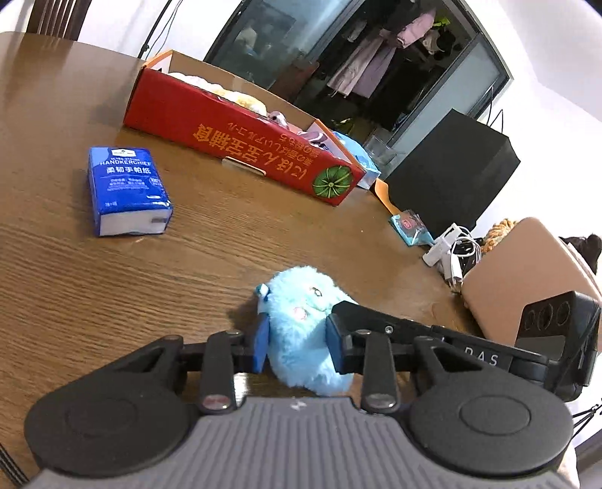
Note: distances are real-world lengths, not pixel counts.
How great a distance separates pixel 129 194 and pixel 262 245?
0.122 metres

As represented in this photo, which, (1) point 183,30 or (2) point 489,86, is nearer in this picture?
(1) point 183,30

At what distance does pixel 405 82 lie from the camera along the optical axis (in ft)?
9.128

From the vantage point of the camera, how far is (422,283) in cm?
41.4

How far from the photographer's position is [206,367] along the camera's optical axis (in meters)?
0.077

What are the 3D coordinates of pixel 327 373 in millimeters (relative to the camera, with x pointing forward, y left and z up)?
(136, -14, -63)

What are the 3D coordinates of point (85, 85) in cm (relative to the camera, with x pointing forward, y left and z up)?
(24.8, 29.2, 22.8)

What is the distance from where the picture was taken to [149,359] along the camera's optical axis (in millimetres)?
76

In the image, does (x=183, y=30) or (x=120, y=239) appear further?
(x=183, y=30)

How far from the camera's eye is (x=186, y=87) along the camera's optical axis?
232mm

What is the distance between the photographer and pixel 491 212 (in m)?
2.098

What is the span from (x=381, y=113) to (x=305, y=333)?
354.2cm

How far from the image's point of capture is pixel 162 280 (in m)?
0.155

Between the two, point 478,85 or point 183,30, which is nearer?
point 183,30

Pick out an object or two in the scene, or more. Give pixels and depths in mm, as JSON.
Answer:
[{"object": "red cardboard box", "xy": [241, 139], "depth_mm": 295}, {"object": "wooden table", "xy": [113, 282], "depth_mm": 132}, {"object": "black box", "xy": [452, 177], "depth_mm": 559}, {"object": "fluffy light-blue plush toy", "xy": [297, 331], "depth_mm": 138}, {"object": "blue handkerchief tissue pack", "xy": [128, 192], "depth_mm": 149}]

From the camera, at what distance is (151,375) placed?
63mm

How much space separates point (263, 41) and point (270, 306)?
6.603ft

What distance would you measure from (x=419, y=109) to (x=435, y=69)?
48.77 inches
